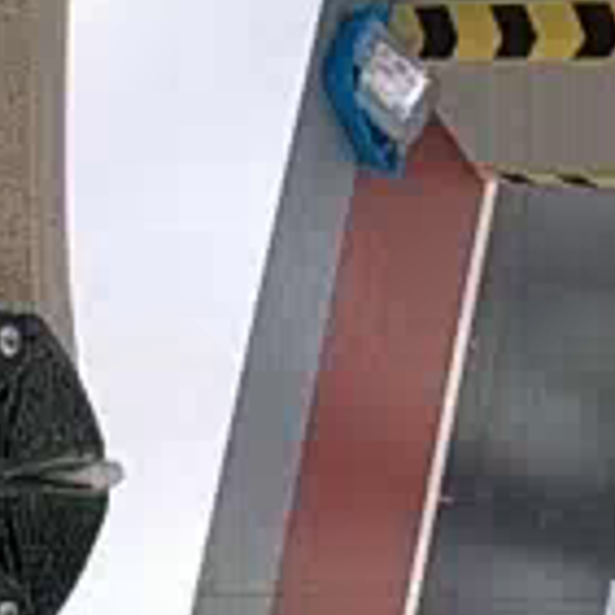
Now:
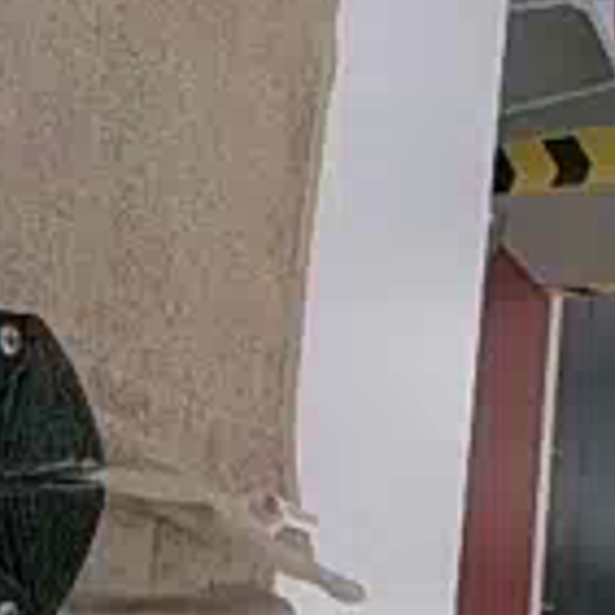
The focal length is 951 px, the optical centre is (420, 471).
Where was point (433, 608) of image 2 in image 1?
[198, 433]
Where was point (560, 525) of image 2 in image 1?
[467, 421]
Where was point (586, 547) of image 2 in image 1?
[492, 446]
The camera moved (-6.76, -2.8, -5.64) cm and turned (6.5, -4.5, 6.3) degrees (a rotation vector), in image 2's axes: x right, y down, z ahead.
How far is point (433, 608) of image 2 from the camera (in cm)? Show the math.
Match in image 1: (198, 433)
Lens distortion: small
Without the rotation = (198, 433) rotated by (-6.5, 4.5, -6.3) degrees = (278, 561)
Parallax in x = 278 - 433 = -155 px
Pixels from centre = 278 - 420 = -142 px
Depth = (focal length * move right - pixels from centre * move ahead) / parallax = (951 * (-6.76) - (-142) * (-5.64)) / (-155) = (-6428.76 - 800.88) / (-155) = -7229.64 / (-155) = 46.6 cm
